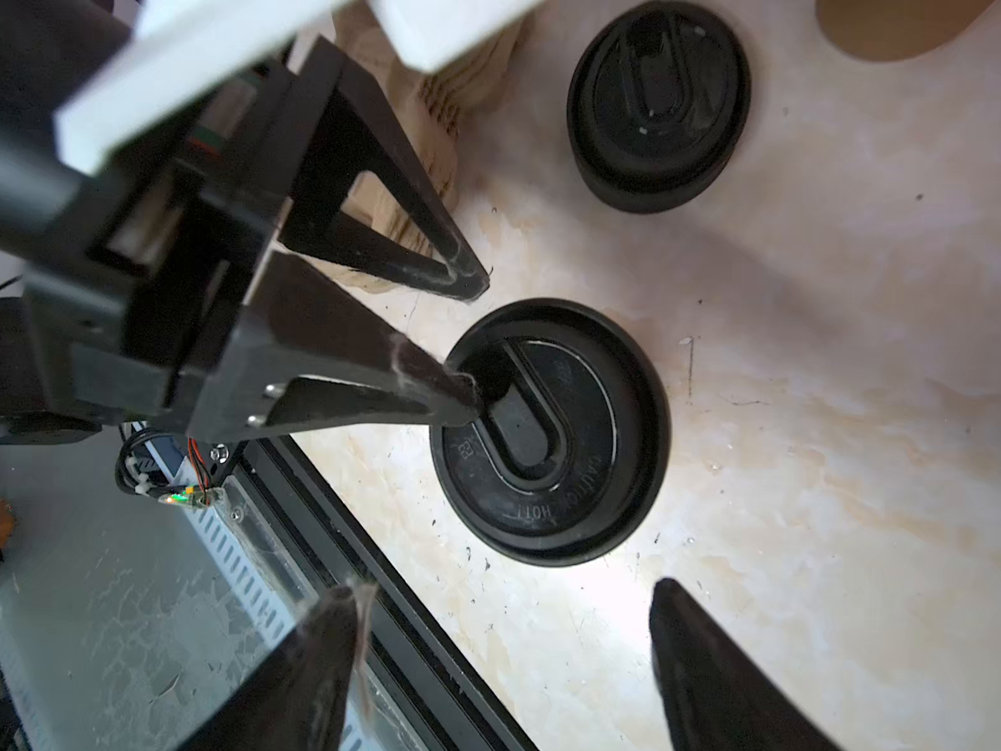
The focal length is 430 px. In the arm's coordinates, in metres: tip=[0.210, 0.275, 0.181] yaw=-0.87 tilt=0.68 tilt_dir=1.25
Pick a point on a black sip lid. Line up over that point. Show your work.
Black sip lid: pixel (552, 431)
Spot straight below the gripper: (553, 541)
Gap right in the picture: about 0.001 m
Gap up in the picture: about 0.033 m
Picture right, in the arm's axes = (cos(yaw), sin(yaw)) = (cos(-0.87), sin(-0.87)) = (0.645, -0.764)
Picture up, in the arm's axes = (-sin(yaw), cos(yaw)) = (0.764, 0.645)
Move = gap right * picture right + gap up * picture up = 0.001 * (0.645, -0.764) + 0.033 * (0.764, 0.645) = (0.026, 0.021) m
New position = tip + move = (0.210, 0.275) + (0.026, 0.021) = (0.236, 0.296) m
Distance to move = sqrt(0.026^2 + 0.021^2) = 0.033 m
Lined up before moving (within 0.02 m)? 0.033 >= 0.02, so no
